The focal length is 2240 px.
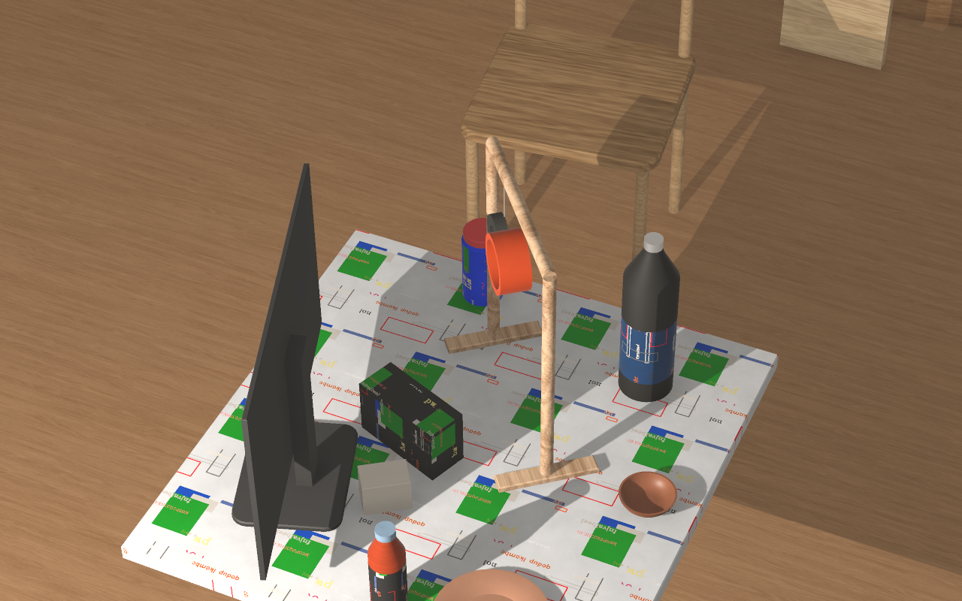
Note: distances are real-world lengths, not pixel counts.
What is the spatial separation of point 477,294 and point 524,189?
5.490 feet

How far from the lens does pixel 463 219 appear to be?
5290 mm

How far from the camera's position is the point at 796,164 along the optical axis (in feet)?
17.81

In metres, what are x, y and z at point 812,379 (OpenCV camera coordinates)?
(0.724, 0.172, 4.894)

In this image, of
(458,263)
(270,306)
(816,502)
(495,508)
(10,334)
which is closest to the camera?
(270,306)

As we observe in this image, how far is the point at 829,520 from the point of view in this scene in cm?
459.5

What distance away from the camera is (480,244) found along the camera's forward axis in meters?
3.64

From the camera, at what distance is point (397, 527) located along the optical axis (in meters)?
3.39

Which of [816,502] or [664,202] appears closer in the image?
[816,502]

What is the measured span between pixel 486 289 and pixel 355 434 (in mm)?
363

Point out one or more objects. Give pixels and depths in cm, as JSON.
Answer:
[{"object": "bowl", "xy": [647, 493], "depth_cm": 342.9}, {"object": "box", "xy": [385, 487], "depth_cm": 337.3}]

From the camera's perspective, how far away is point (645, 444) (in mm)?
3510

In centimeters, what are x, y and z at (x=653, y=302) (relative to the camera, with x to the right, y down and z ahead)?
(26.4, 0.3, 342.7)

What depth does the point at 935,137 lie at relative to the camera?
18.033 ft

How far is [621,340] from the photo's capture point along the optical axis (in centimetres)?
352.7

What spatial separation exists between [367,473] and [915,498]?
1652 millimetres

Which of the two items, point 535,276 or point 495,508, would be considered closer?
point 495,508

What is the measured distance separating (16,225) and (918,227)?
6.969 ft
